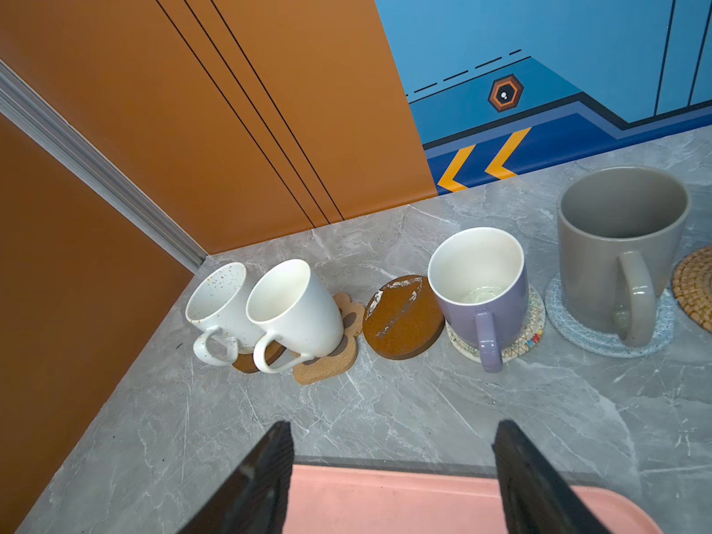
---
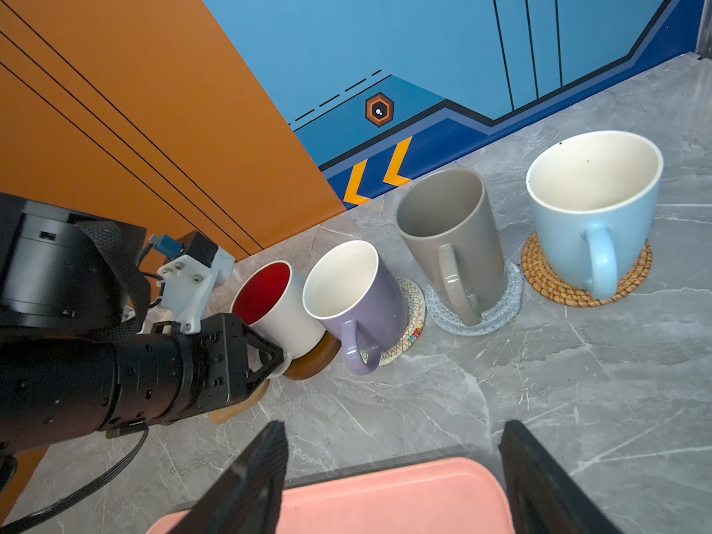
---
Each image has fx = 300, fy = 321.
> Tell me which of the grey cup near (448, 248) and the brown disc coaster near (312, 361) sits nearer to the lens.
The grey cup
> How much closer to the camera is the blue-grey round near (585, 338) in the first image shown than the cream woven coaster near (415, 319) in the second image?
5.8 cm
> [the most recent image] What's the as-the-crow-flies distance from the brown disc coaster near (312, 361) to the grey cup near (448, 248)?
22.3 cm
